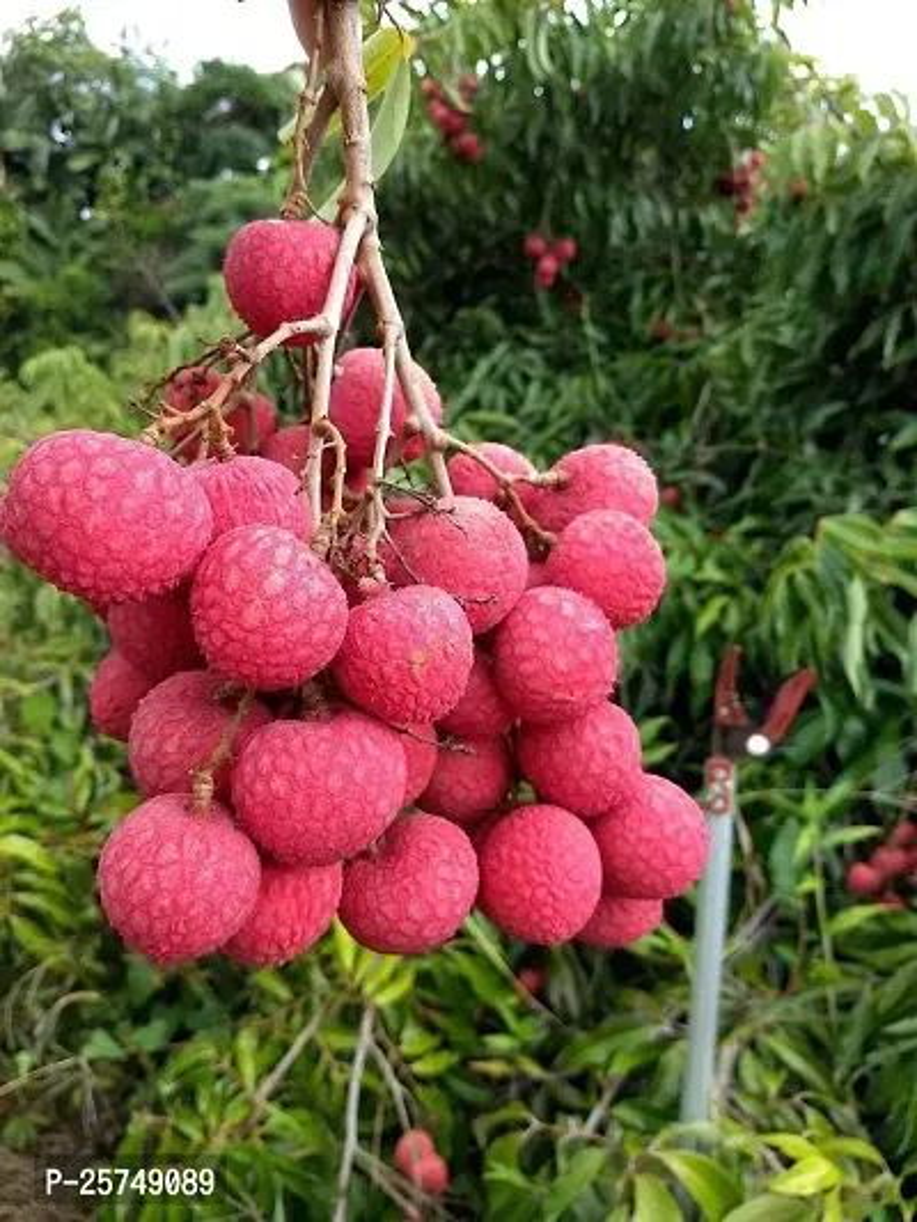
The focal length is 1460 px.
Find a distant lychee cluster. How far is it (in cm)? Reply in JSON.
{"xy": [455, 118], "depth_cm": 165.5}
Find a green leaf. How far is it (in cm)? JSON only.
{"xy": [704, 1181], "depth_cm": 76.0}
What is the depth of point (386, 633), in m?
0.482
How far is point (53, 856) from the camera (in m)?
1.034
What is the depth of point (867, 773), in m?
1.062
